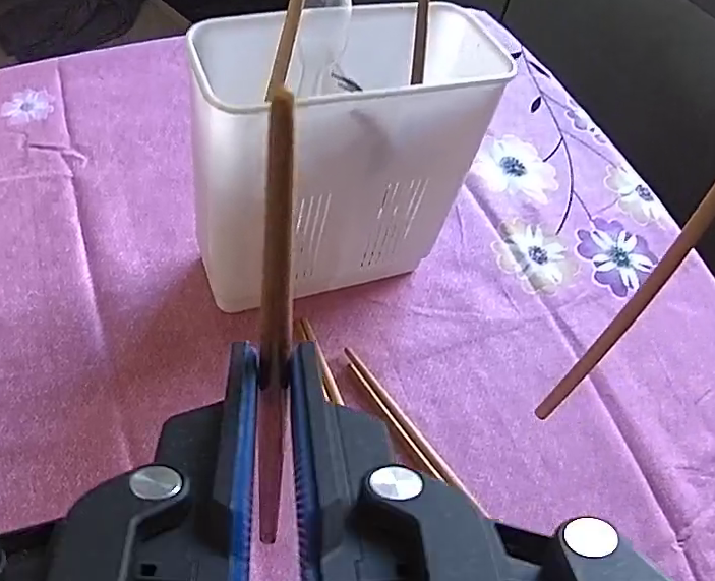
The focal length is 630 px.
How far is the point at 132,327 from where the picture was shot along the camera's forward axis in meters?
0.336

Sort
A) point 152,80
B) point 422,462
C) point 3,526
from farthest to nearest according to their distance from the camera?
point 152,80 → point 422,462 → point 3,526

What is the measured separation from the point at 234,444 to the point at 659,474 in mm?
342

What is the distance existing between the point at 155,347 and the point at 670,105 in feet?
2.457

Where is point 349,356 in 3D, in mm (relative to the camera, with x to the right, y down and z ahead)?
(-4, 37, 351)

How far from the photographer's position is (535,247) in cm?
42.8

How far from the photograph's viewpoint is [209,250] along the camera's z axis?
31.2 cm

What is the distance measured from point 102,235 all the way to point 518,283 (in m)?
0.270

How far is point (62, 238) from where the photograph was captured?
358 millimetres

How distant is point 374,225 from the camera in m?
0.328

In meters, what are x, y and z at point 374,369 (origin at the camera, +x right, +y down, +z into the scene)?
(0.010, 0.045, 0.353)

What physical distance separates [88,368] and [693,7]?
0.778 meters

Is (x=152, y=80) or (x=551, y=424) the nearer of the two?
(x=551, y=424)

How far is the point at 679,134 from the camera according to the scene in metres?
0.774

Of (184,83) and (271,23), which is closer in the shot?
(271,23)

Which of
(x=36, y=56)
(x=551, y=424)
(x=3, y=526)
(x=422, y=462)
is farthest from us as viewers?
(x=36, y=56)

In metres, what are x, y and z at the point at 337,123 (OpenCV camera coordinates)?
(-0.008, -0.067, 0.248)

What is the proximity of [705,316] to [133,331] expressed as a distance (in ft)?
1.312

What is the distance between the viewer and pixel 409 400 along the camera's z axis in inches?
13.65

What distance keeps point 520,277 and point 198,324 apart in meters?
0.210

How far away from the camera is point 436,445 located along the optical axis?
33.5 cm

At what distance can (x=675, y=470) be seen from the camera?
0.349 m

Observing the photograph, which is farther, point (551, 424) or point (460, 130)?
point (551, 424)
